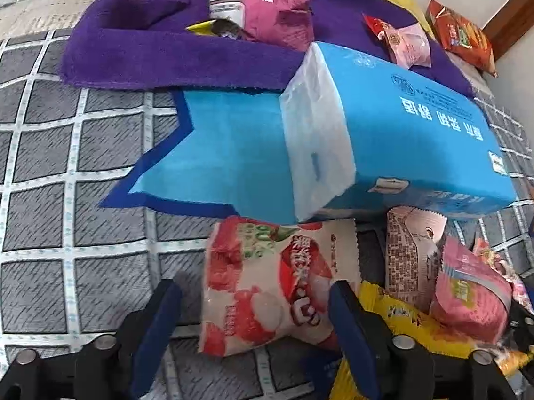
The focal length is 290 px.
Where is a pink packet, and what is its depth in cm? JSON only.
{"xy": [471, 299], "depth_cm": 10.1}
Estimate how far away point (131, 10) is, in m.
0.15
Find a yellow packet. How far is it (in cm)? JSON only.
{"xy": [422, 331], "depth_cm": 9.6}
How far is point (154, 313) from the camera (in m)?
0.09
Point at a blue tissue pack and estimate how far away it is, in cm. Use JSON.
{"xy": [391, 148], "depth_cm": 11.1}
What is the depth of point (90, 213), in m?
0.12
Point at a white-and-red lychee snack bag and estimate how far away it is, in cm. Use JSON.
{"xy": [269, 285], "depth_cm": 11.2}
